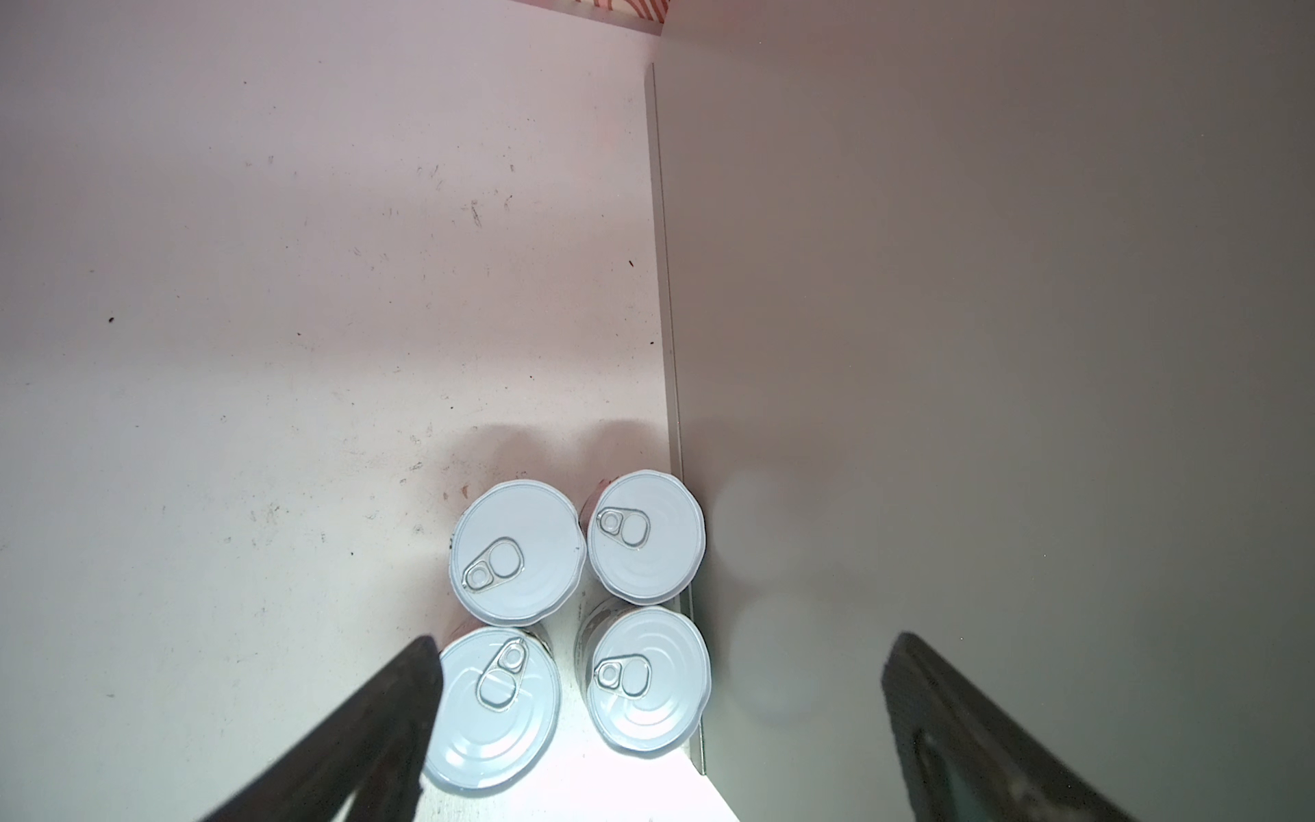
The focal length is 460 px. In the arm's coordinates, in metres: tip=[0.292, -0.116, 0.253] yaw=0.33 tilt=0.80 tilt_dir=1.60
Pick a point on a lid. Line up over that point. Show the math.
Lid: pixel (518, 543)
Where the gripper would land: (563, 592)
Error right in the image ≈ -0.027 m
Error up in the image ≈ 0.025 m
Image right, in the arm's axes = (cos(yaw), sin(yaw)) = (cos(0.33), sin(0.33)) = (0.946, 0.324)
Image up, in the arm's axes = (-sin(yaw), cos(yaw)) = (-0.324, 0.946)
Move = error right * image right + error up * image up = -0.027 * (0.946, 0.324) + 0.025 * (-0.324, 0.946) = (-0.034, 0.015) m
Target = tip + move = (0.292, -0.116) + (-0.034, 0.015) = (0.258, -0.101) m
Distance to move = sqrt((-0.034)^2 + 0.015^2) = 0.037 m
Lined up already (within 0.02 m)? 0.037 >= 0.02, so no
